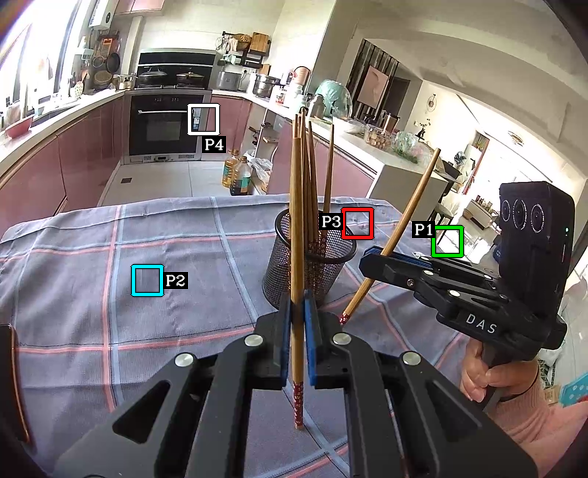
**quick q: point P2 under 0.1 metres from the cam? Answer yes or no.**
No.

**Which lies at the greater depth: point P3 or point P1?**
Point P1.

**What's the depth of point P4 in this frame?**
1.94 metres.

